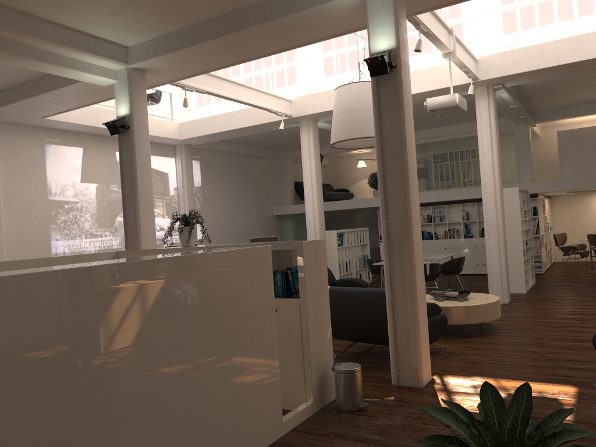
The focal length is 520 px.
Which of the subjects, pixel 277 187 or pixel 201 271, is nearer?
pixel 201 271

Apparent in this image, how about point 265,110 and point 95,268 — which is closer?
point 95,268

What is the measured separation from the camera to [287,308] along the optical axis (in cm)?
586

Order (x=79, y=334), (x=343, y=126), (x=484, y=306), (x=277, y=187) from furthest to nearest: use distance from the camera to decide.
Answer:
(x=277, y=187), (x=343, y=126), (x=484, y=306), (x=79, y=334)

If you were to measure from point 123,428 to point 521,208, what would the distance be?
12.5m

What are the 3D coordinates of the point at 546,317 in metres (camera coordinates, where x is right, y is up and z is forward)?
(4.80, -1.82, 9.99)

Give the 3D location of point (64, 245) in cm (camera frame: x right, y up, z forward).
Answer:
(-598, -57, 1321)

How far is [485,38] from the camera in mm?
12119

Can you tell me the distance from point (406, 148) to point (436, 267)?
21.4ft

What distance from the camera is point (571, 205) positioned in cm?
2016

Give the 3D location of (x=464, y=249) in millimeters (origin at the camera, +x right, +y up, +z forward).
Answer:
(5810, -923, 17984)

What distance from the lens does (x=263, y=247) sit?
5092 mm

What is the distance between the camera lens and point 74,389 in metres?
3.23

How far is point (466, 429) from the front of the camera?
142 inches

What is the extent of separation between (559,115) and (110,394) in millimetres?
17148

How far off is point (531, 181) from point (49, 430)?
675 inches

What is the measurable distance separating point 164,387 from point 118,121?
597 cm

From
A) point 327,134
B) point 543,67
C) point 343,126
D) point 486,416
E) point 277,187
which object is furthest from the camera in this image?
point 277,187

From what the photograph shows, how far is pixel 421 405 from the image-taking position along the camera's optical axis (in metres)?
5.75

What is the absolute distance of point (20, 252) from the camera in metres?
12.2

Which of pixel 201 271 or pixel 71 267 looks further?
pixel 201 271

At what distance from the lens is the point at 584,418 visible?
509 cm

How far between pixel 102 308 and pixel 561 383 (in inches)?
212
